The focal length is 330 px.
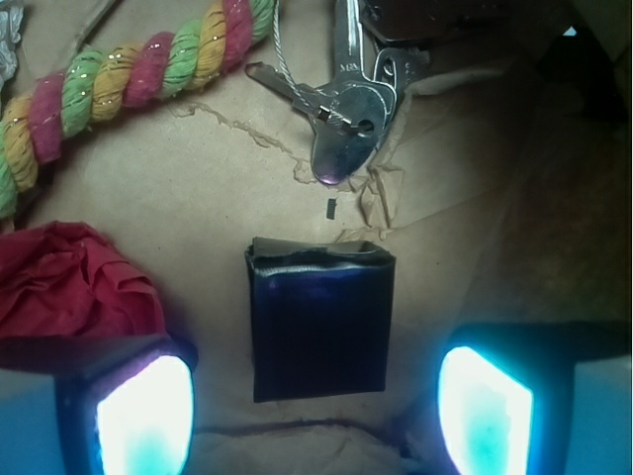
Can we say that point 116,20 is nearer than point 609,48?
No

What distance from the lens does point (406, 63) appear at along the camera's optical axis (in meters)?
0.11

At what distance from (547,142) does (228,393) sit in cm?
14.8

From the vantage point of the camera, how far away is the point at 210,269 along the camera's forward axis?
11.3 cm

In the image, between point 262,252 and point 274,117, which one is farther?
point 274,117

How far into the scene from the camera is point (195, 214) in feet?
0.36

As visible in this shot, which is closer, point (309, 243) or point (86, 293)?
point (86, 293)

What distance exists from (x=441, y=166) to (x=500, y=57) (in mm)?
47

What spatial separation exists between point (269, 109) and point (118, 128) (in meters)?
0.05

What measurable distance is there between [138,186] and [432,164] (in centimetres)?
10.4

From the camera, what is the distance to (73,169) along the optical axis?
0.334 ft

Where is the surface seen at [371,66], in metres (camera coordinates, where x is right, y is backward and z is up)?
(0.024, -0.107, 0.059)

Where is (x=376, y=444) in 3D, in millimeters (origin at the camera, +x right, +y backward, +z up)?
(30, -125, -80)

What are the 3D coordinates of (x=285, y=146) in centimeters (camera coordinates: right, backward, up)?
(-0.5, -11.3, 3.3)

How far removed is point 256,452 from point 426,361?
0.244 ft

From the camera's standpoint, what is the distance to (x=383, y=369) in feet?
0.32

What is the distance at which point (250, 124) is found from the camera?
0.11 meters

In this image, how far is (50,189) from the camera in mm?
101

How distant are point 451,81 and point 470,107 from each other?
19 millimetres

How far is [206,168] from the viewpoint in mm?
110

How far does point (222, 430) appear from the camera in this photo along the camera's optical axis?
0.388 ft
